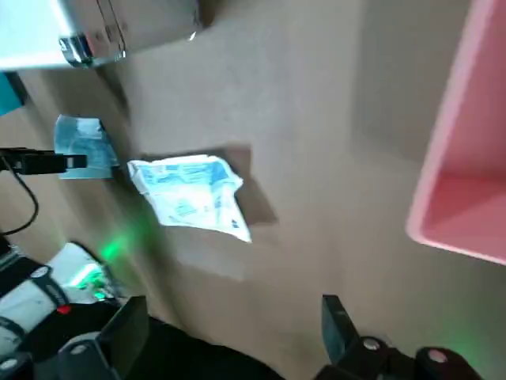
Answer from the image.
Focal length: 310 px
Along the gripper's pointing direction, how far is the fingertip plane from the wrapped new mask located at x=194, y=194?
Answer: The approach-axis offset between the TCP and the wrapped new mask located at x=194, y=194 is 316 mm.
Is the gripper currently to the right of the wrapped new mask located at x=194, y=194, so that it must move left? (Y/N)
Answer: Y
